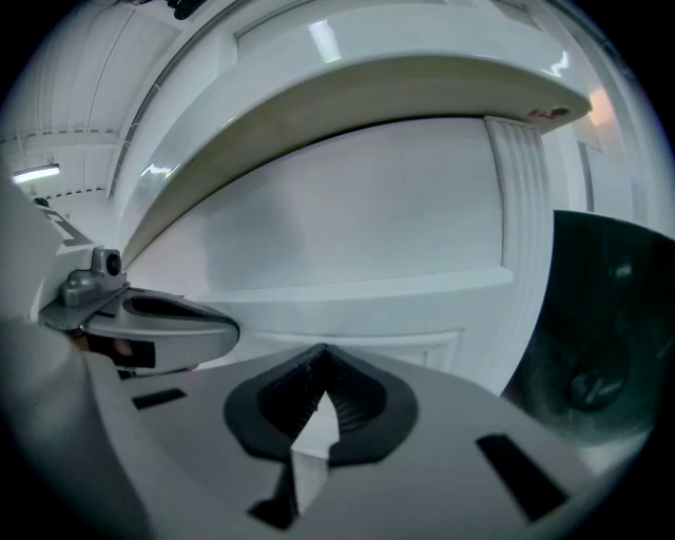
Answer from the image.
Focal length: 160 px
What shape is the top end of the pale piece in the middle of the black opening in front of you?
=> Pointed
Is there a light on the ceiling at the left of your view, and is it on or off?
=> Yes, it's on.
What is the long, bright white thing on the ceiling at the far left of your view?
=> It's a ceiling light.
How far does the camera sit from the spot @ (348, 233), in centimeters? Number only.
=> 8.2
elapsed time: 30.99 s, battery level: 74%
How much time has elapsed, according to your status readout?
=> The elapsed time is 30.99 seconds.
